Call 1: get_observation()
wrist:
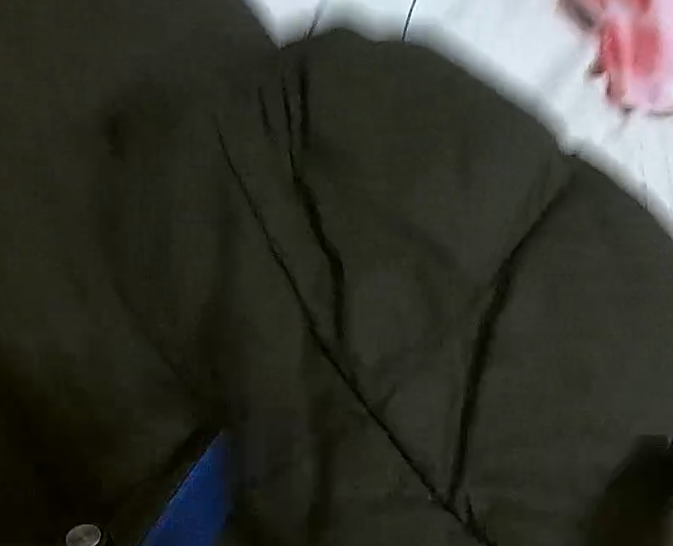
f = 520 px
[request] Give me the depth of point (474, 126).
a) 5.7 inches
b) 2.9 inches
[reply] a)
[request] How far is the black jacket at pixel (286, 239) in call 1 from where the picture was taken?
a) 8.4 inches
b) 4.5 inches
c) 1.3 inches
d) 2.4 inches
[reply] b)
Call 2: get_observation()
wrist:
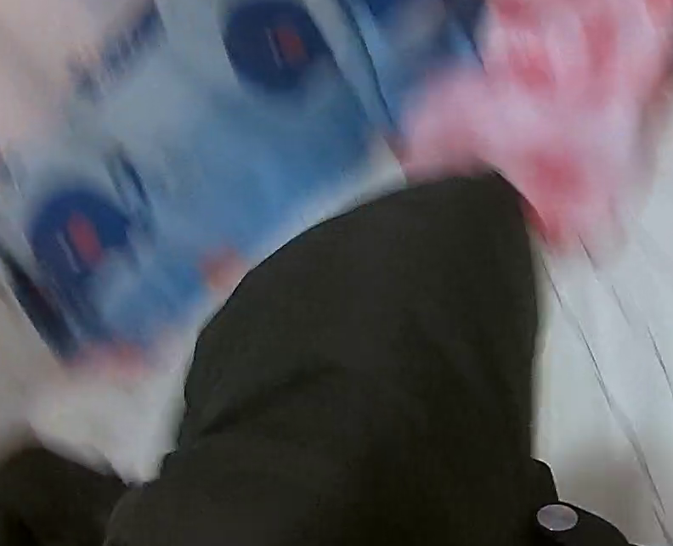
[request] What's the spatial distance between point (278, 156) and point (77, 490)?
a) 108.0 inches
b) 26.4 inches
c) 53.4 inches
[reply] b)
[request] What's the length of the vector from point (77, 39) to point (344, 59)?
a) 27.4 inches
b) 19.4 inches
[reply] b)
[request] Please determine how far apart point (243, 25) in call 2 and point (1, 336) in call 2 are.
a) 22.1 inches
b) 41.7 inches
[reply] b)
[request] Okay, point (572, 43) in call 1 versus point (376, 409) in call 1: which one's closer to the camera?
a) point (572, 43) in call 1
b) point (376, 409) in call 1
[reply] b)
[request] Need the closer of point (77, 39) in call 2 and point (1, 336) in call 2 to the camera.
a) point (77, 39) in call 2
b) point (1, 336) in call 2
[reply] a)
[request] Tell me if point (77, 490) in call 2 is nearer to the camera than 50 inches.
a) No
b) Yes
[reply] b)
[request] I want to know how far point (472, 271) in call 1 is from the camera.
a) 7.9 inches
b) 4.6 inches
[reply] b)
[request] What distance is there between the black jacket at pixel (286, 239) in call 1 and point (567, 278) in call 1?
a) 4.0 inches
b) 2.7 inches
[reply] b)
